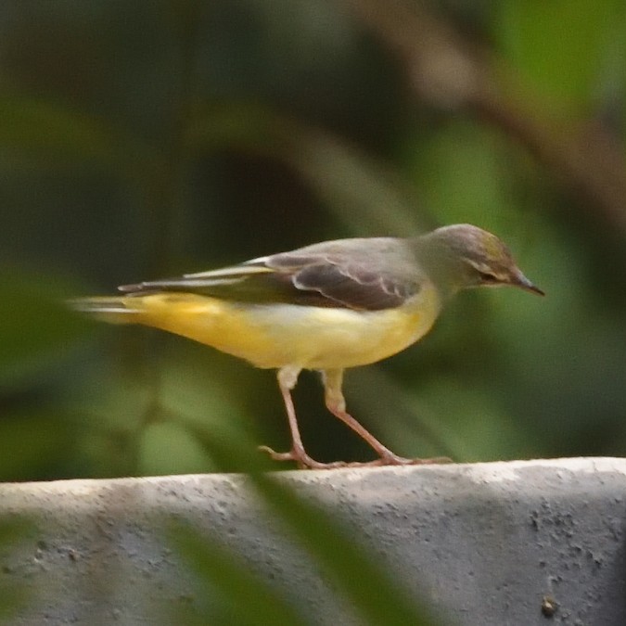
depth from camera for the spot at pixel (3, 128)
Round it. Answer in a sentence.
The distance from the camera to the spot at pixel (3, 128) is 15 in.
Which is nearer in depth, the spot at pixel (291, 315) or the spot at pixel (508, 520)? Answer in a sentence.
Of the spot at pixel (508, 520) and the spot at pixel (291, 315), the one nearer the lens is the spot at pixel (508, 520).
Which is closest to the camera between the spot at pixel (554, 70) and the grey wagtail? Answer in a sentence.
In the depth comparison of the spot at pixel (554, 70) and the grey wagtail, the closer one is the spot at pixel (554, 70).
